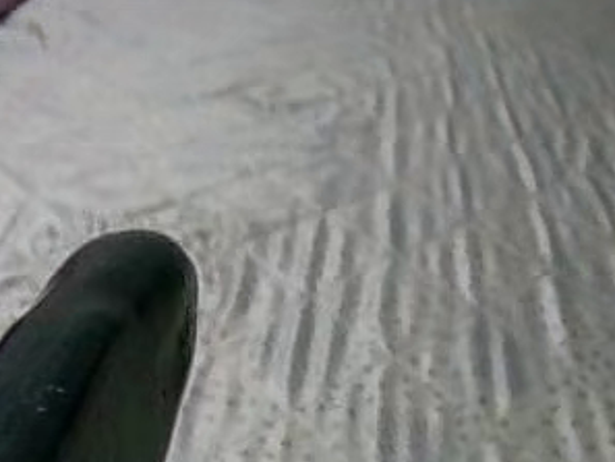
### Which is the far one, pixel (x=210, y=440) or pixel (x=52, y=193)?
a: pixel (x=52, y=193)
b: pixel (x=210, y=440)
a

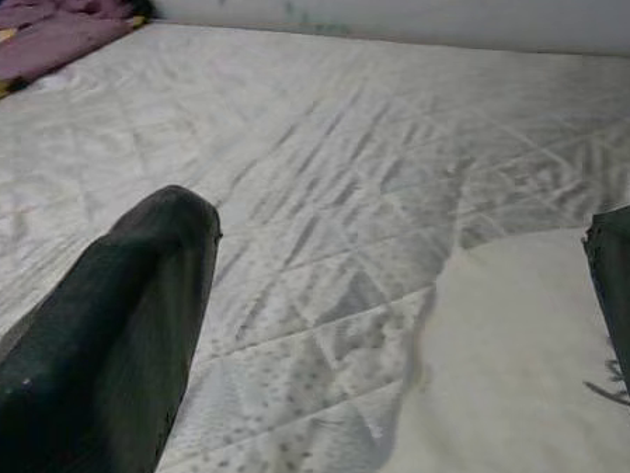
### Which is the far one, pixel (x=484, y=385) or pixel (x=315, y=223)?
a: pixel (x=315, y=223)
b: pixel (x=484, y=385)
a

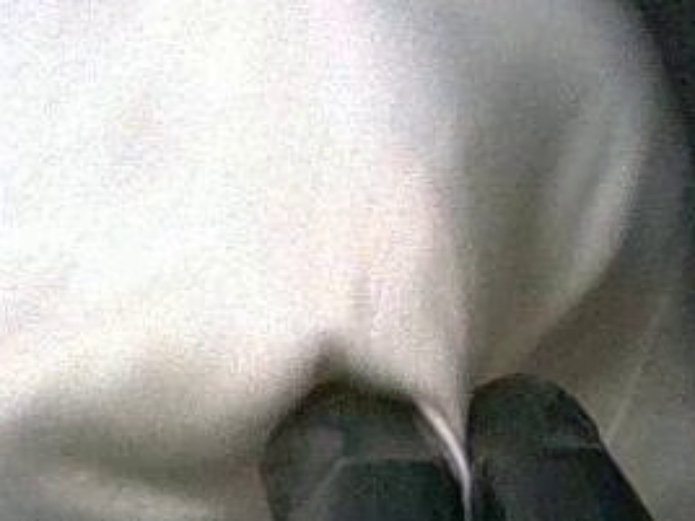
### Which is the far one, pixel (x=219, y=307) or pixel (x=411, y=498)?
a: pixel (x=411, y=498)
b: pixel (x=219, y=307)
b

